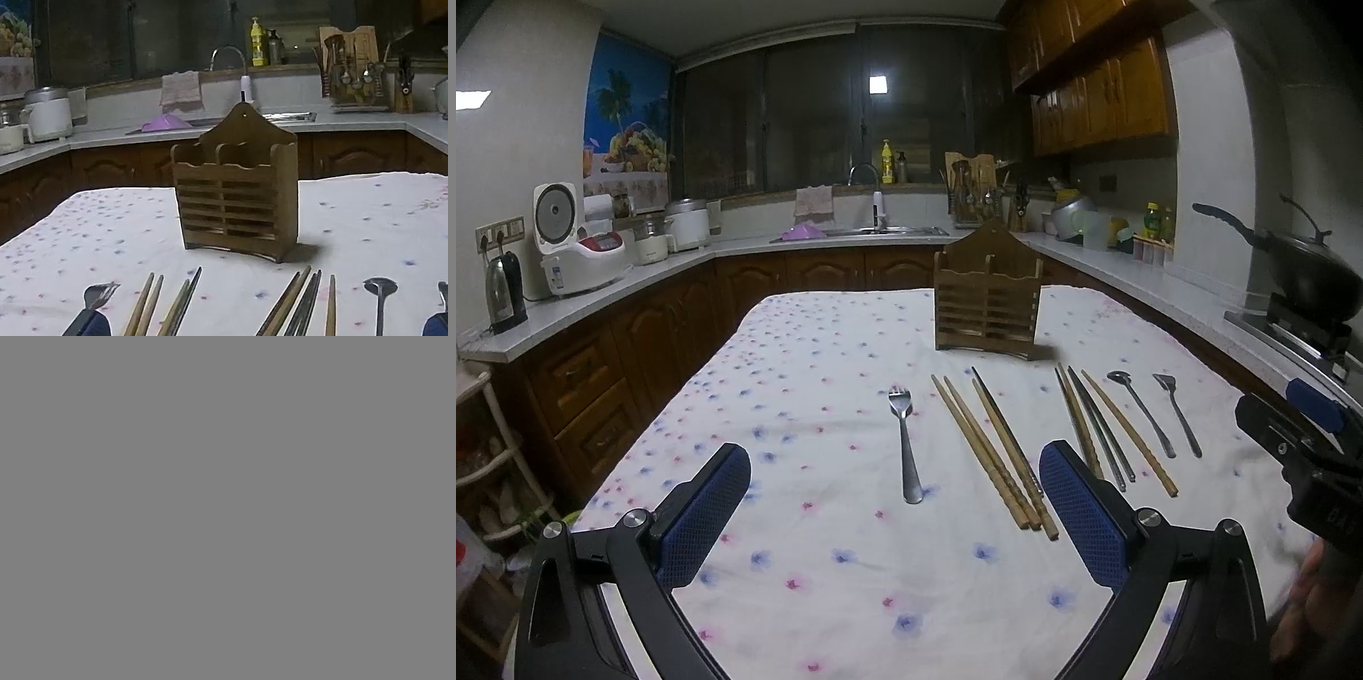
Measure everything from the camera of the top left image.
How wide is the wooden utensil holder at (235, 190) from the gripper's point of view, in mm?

Something like 160 mm.

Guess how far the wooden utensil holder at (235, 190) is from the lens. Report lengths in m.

Roughly 0.462 m from the viewpoint.

